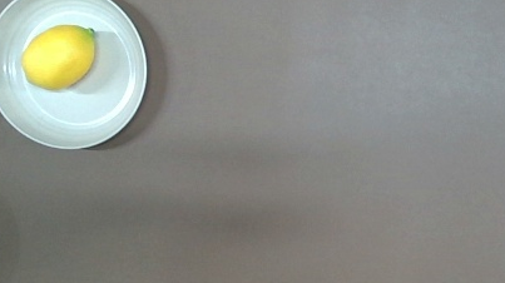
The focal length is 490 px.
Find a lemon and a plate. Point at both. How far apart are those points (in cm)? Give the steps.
Lemon: at (59, 55), depth ≈ 55.7 cm
Plate: at (78, 117), depth ≈ 60.1 cm
Difference in the image plane ≈ 6.9 cm
Depth difference = 60.1 − 55.7 = 4.4 cm
Straight-line distance = √(difference in the image plane² + depth difference²) = √(6.9² + 4.4²) = 8.2 cm
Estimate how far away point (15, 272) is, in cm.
63.4
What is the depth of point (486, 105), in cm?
59.6
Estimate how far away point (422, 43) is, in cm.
58.9
